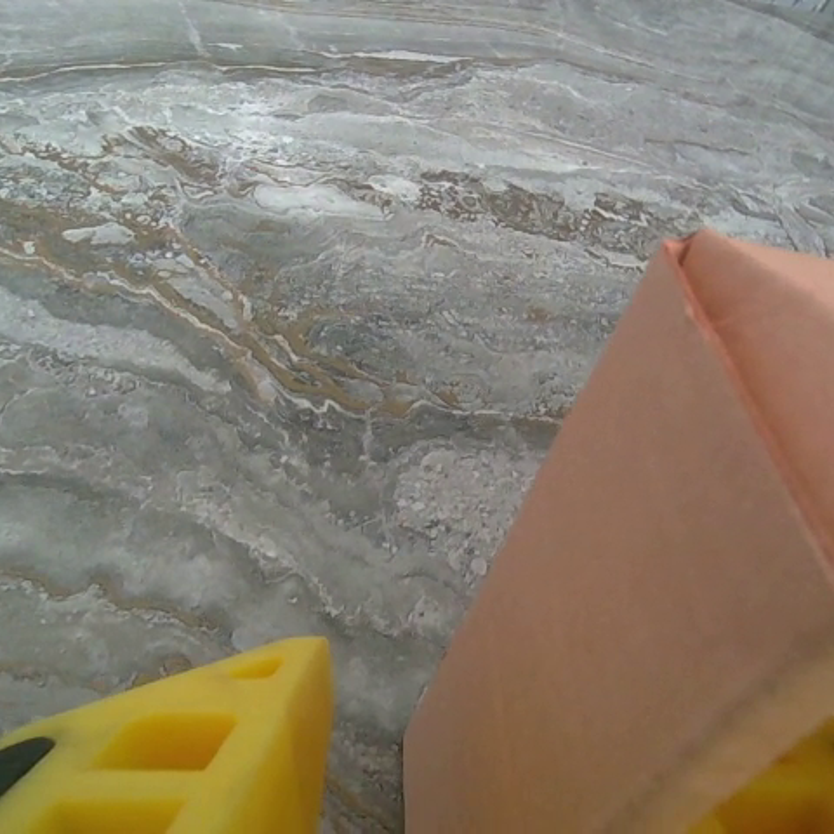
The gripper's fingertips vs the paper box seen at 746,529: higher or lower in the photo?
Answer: Lower.
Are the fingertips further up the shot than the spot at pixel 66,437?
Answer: No.
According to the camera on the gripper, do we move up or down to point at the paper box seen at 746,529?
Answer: Up.
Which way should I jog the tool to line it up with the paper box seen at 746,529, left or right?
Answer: Right.
